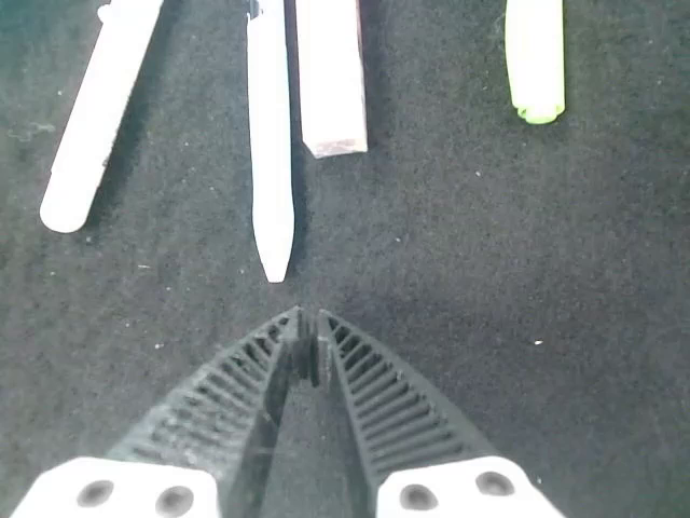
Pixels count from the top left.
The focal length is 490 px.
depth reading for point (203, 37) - 15.2 cm
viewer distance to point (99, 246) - 14.8 cm
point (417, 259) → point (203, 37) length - 9.5 cm
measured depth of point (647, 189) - 14.2 cm
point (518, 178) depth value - 14.3 cm
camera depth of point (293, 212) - 14.5 cm
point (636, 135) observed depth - 14.2 cm
